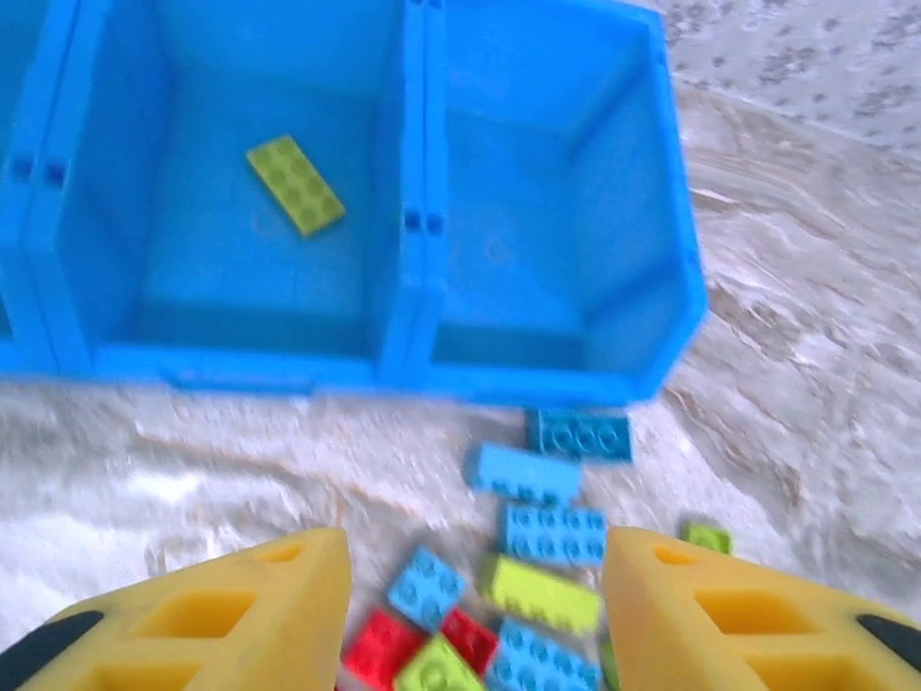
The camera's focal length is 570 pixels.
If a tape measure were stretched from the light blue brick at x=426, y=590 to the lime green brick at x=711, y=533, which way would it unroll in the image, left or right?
Right.
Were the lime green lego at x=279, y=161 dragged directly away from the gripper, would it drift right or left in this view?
Left.
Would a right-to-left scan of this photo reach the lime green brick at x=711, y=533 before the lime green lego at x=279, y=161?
Yes.
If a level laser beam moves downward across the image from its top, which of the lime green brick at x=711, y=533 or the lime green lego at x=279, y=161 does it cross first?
The lime green lego.
